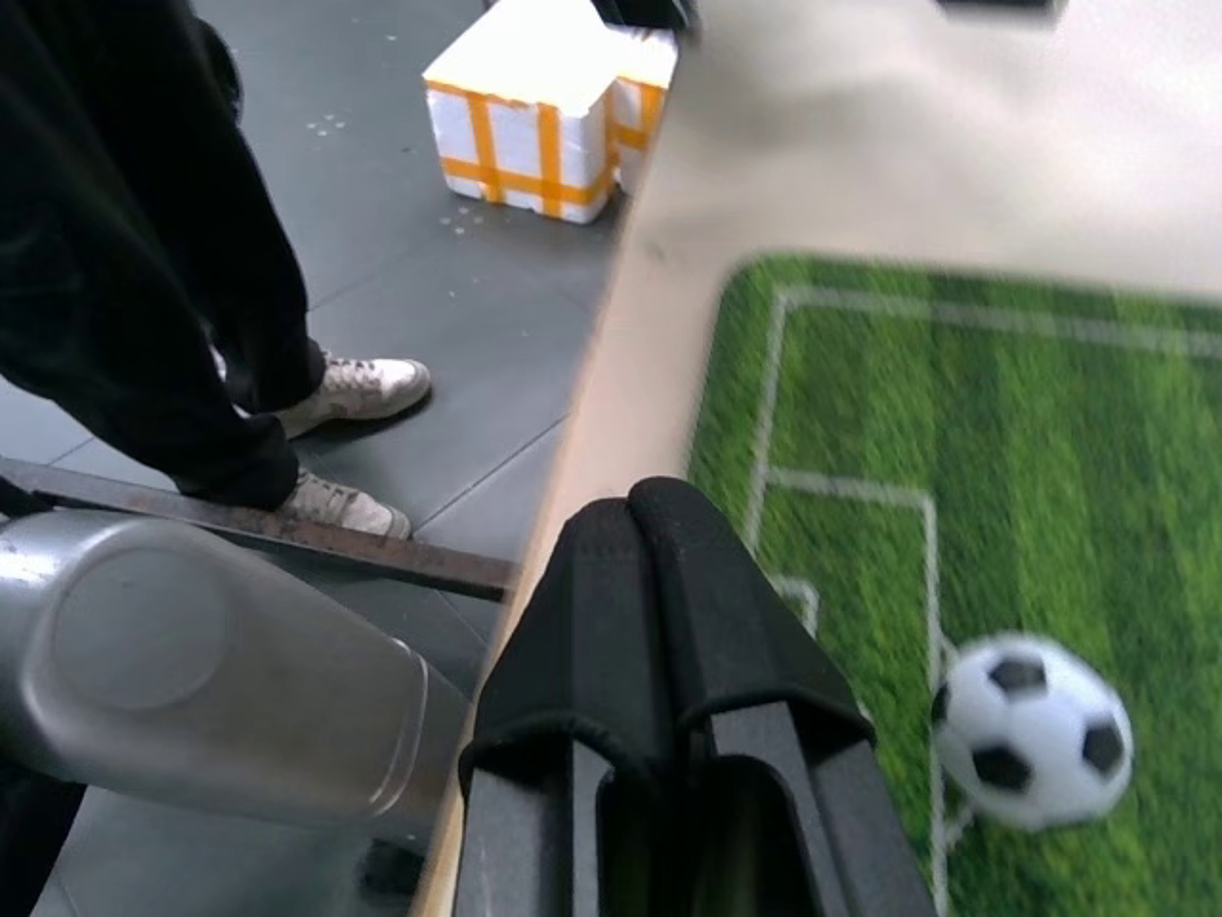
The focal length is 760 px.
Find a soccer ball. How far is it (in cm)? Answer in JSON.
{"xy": [1032, 730], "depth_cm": 10.0}
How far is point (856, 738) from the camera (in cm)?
6.3
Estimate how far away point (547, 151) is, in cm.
99.3
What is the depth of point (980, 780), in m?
0.10
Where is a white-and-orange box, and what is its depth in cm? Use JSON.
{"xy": [545, 115], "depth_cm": 95.1}
